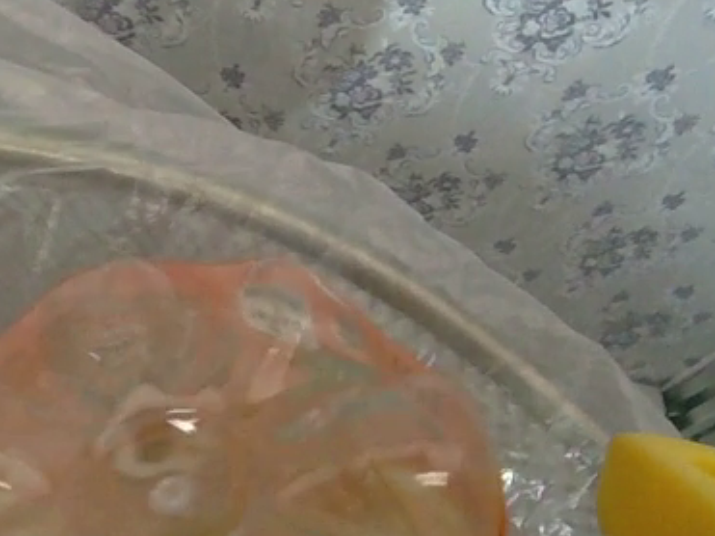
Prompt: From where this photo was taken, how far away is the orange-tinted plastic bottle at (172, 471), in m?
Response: The range from the camera to the orange-tinted plastic bottle at (172, 471) is 0.08 m.

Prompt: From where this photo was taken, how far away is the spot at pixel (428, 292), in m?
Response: The range from the camera to the spot at pixel (428, 292) is 0.13 m.

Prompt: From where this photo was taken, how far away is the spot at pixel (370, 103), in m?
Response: The range from the camera to the spot at pixel (370, 103) is 0.35 m.

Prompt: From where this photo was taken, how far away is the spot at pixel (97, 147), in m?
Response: The range from the camera to the spot at pixel (97, 147) is 0.11 m.

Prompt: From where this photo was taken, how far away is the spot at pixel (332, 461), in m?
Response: The range from the camera to the spot at pixel (332, 461) is 0.09 m.

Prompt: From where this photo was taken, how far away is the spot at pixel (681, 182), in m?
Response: The range from the camera to the spot at pixel (681, 182) is 0.39 m.

